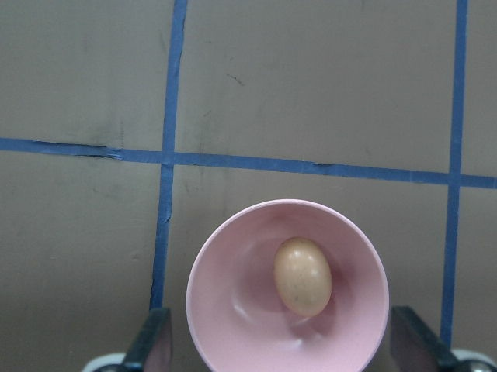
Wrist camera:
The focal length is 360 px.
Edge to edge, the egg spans 4.2 centimeters.
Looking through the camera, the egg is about 26.1 centimeters away.
